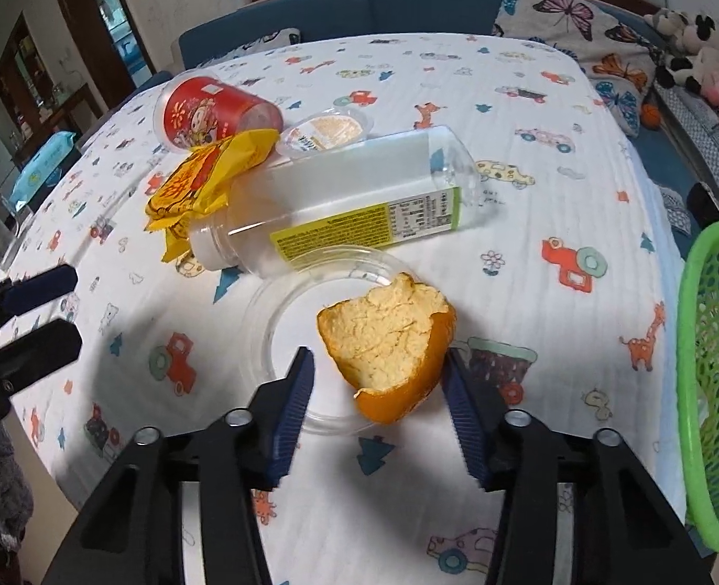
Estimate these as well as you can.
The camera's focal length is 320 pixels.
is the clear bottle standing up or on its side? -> on its side
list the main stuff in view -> An orange peel, a clear round lid or dish, a clear bottle, a yellow wrapper, a red container, a small clear cup with a label, a green basket edge and a patterned cloth.
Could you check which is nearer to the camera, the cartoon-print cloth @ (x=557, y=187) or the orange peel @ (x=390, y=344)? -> The orange peel is closer to the camera.
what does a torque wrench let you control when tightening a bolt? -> how much torque is applied
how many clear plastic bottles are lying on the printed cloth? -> one
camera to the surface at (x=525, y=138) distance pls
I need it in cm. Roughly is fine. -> I'd say 22 centimeters.
